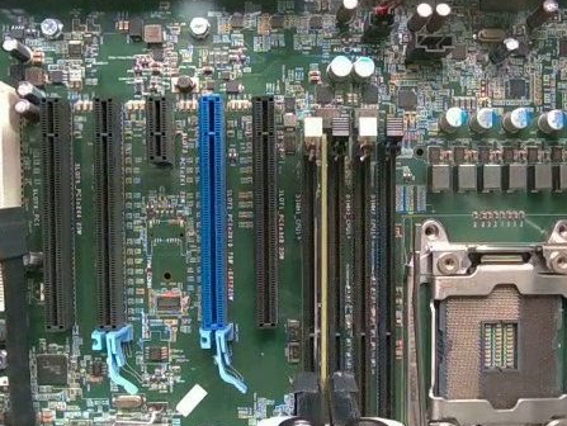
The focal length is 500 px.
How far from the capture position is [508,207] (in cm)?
20.4

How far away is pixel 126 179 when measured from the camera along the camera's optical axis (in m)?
0.202

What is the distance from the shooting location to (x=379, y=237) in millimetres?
201

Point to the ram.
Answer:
(324, 266)

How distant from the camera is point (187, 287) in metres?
0.201

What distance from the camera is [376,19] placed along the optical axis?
0.627ft

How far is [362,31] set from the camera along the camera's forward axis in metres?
0.204

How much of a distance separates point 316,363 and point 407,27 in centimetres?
14.0

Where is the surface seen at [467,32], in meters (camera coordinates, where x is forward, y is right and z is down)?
(0.205, 0.075, -0.074)

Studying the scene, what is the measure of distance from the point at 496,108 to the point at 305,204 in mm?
88

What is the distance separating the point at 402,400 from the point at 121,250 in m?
0.129

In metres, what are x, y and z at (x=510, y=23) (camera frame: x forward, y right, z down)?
(0.205, 0.093, -0.078)

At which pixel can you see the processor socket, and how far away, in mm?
(497, 341), 200 mm

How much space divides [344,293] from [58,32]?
155 millimetres

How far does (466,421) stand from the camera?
197 mm

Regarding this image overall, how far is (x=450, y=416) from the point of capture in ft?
0.647
